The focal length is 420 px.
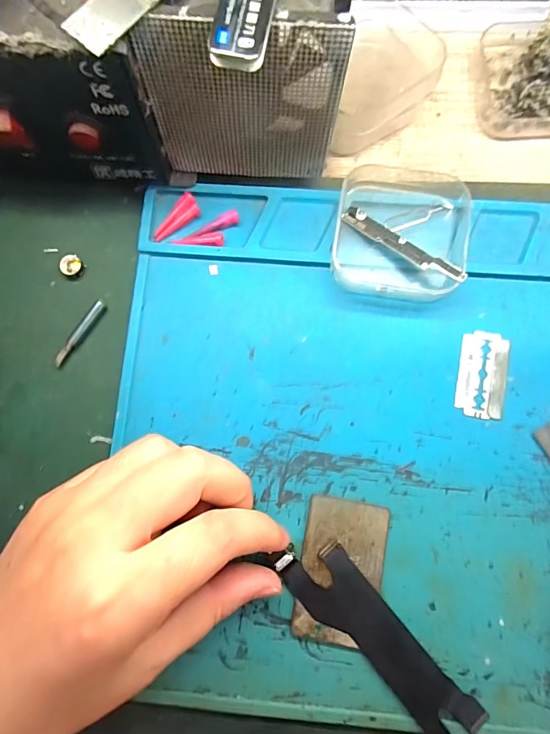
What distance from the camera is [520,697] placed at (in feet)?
0.604

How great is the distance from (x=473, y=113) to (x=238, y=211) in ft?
0.480

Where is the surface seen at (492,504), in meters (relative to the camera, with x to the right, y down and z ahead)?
(0.101, 0.064, 0.199)

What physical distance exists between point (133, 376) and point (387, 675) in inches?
6.98

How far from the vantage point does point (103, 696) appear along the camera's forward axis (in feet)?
0.492

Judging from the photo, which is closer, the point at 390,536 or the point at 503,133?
the point at 390,536

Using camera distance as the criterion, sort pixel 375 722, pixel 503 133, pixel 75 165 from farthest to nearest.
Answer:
pixel 503 133, pixel 75 165, pixel 375 722

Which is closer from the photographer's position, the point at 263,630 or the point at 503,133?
the point at 263,630

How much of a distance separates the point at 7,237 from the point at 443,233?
230mm

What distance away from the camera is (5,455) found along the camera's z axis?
0.204 metres

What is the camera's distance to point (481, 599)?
0.629ft

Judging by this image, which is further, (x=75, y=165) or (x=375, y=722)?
(x=75, y=165)

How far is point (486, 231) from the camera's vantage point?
0.727 feet

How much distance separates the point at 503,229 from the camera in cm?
22.2

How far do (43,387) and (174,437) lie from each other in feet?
0.242

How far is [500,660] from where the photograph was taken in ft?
0.612

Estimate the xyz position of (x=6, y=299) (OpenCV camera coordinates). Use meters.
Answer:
(-0.140, -0.035, 0.216)

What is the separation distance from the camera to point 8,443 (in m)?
0.205

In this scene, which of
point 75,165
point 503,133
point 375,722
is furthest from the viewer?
point 503,133

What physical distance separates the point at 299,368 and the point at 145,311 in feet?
0.277

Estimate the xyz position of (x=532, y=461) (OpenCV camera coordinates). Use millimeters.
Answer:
(121, 44, 202)

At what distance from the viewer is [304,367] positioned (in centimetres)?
21.1

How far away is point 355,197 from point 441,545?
6.90 inches
